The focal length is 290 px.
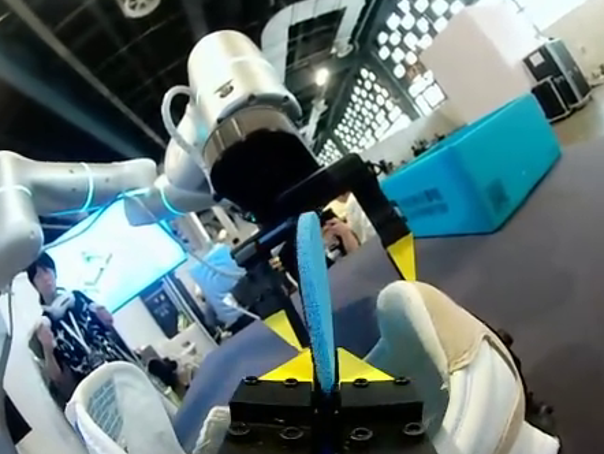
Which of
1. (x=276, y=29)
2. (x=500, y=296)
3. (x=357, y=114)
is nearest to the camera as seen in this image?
(x=500, y=296)

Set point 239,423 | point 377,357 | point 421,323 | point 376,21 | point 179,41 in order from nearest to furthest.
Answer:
1. point 239,423
2. point 421,323
3. point 377,357
4. point 179,41
5. point 376,21

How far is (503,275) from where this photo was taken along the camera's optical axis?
0.813 ft

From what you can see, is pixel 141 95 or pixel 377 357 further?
pixel 141 95

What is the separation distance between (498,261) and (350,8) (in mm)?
7340

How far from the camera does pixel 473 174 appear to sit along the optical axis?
1.139ft

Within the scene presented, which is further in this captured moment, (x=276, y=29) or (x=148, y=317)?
(x=276, y=29)

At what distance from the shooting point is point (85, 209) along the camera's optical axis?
0.48 m

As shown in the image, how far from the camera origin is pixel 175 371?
10.609ft

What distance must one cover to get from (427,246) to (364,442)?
0.49 meters

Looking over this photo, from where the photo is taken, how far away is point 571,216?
0.23 m

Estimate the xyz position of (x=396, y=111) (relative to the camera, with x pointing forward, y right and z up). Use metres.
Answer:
(6.847, 2.427, 3.078)

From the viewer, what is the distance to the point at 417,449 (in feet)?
0.17

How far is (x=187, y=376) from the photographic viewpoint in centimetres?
347.9

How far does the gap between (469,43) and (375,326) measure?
6184 millimetres

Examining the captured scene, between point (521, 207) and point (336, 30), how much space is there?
7.51 m

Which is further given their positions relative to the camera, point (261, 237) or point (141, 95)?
point (141, 95)

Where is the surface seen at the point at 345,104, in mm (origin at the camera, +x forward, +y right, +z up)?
(7735, 1180, 3556)

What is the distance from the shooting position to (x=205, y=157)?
0.19m

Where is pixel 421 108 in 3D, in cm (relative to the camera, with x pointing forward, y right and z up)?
(630.1, 290.2, 300.2)

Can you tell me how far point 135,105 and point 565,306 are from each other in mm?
7218

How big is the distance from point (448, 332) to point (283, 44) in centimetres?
703.2

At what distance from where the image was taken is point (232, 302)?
2866mm
